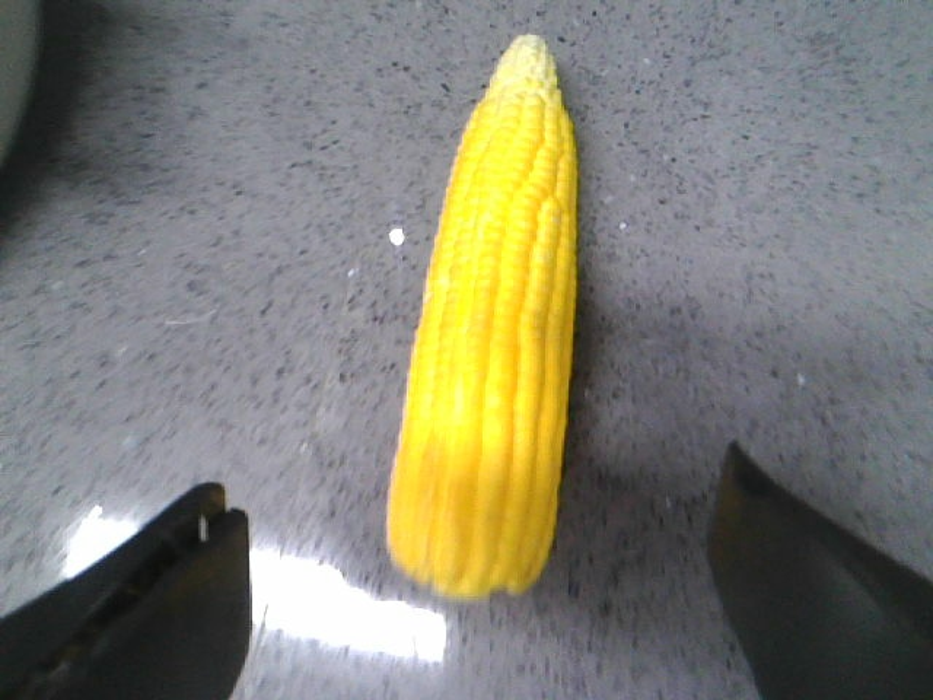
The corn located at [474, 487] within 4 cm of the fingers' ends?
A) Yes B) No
B)
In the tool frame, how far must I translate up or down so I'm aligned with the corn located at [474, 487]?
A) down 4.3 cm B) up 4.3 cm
A)
